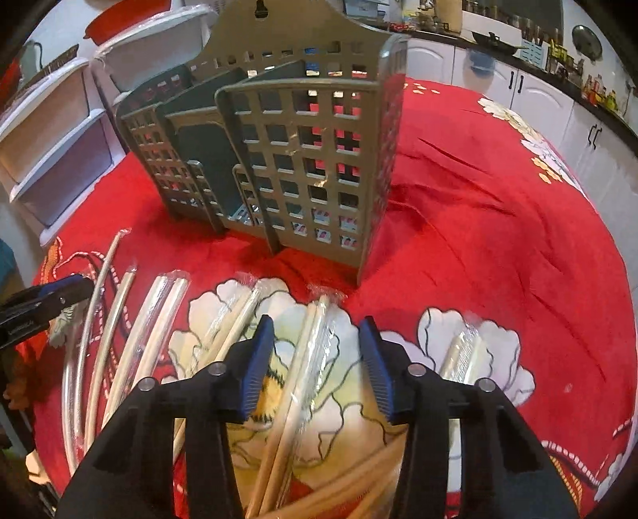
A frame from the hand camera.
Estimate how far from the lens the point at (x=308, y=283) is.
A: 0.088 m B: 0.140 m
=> B: 0.140 m
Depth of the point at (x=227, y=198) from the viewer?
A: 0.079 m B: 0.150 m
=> B: 0.150 m
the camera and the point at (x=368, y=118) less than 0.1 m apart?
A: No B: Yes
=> B: Yes
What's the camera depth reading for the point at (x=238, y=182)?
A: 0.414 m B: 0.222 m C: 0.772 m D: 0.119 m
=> D: 0.119 m
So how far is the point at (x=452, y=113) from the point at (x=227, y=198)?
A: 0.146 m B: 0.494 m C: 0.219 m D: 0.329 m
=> D: 0.329 m
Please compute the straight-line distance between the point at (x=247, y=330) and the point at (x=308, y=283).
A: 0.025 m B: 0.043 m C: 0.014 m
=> B: 0.043 m
